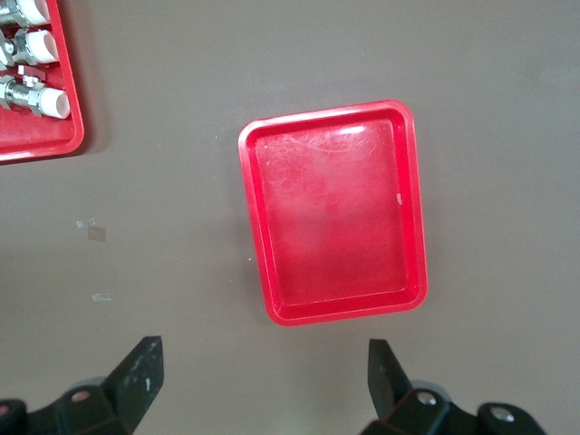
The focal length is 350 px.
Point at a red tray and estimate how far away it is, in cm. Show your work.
Location: (331, 176)
Edge pixels: (323, 110), (351, 317)
Size in pixels = √((351 − 323)² + (317 − 110)²) = 209 px
Physical size ≈ 32.9 cm
Distance from the camera = focal length × physical size / size in pixels = 350 × 32.9 / 209 = 55.1 cm
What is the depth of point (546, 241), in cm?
57.4
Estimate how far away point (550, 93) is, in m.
0.534
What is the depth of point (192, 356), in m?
0.621
